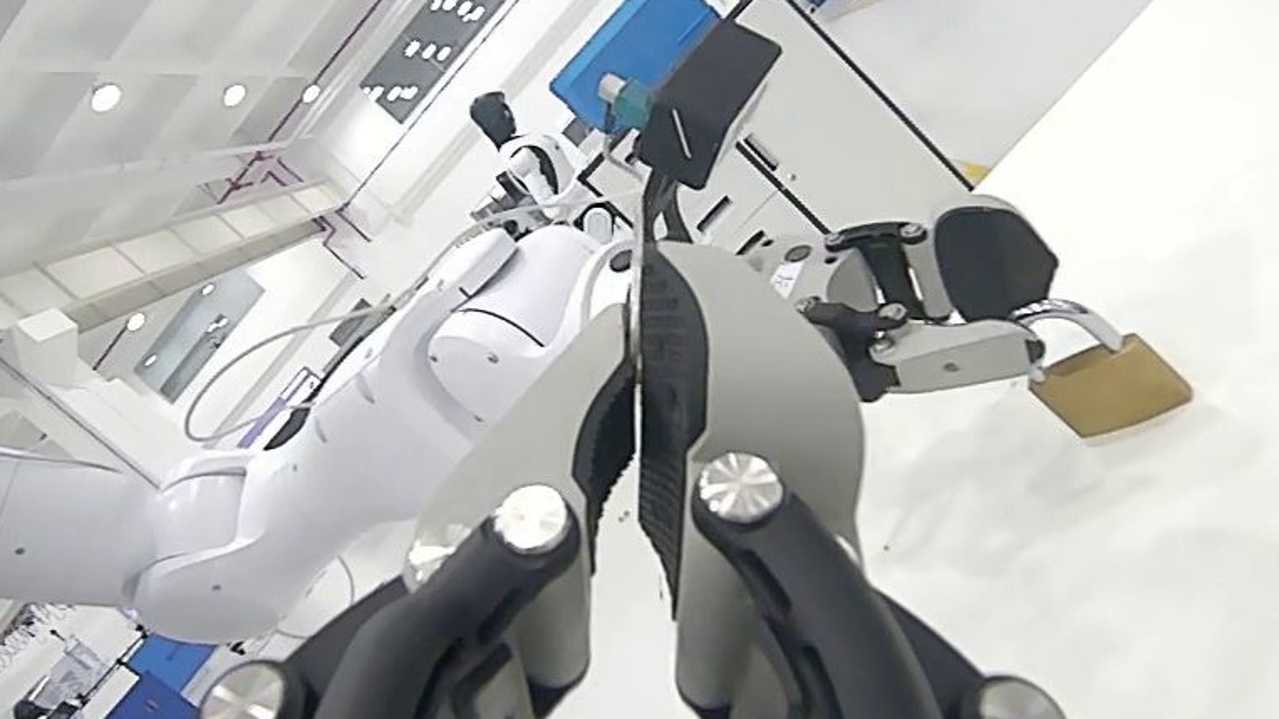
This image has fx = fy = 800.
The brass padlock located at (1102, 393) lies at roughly 29.3 cm from the camera.
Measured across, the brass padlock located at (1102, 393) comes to 4.3 cm.
